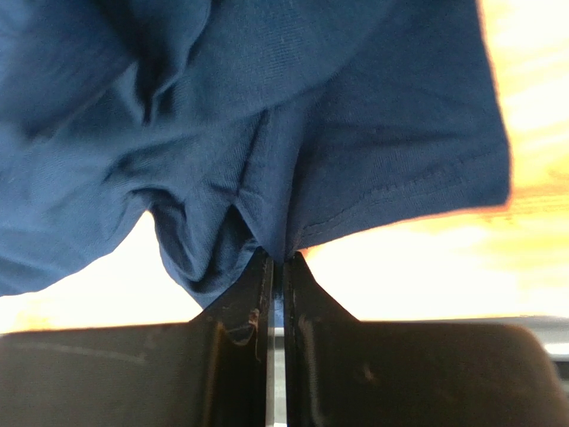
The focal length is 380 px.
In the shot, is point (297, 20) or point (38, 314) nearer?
point (297, 20)

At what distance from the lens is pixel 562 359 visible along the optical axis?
0.172m

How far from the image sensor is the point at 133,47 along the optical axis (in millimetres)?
116

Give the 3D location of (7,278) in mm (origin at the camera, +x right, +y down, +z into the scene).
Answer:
(-177, 41, 241)

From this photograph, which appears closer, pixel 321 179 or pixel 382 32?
pixel 382 32

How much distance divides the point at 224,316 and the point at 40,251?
0.562ft

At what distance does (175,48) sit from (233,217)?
63 mm

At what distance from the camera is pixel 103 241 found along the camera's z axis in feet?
0.615

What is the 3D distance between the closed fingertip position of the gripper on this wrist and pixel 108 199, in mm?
78

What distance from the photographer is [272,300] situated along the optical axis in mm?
97

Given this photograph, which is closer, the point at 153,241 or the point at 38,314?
the point at 153,241

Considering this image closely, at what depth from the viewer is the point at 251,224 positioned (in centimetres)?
14.1

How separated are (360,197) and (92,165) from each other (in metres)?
0.102

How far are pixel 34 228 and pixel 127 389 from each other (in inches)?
7.61

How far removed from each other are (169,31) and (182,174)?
50mm

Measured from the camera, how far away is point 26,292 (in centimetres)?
25.4

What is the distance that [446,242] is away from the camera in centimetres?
14.3

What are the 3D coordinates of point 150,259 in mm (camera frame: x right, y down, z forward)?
(-71, 24, 201)

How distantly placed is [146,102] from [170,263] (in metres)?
0.071

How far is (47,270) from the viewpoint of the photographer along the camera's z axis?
221mm

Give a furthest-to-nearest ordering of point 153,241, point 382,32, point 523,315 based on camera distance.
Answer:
point 153,241
point 523,315
point 382,32

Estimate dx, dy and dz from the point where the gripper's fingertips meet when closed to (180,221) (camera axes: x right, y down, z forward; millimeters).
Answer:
(-41, -13, 6)

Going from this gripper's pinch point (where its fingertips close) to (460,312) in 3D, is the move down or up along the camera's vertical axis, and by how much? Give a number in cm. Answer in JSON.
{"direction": "down", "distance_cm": 2.7}

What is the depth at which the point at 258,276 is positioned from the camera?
4.29 inches

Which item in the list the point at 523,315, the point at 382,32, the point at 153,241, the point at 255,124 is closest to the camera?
the point at 382,32

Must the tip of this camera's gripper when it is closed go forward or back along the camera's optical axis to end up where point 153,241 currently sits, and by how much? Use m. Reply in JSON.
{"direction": "forward", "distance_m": 0.038}

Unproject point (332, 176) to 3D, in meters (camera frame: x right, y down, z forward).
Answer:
(0.017, -0.013, 0.131)
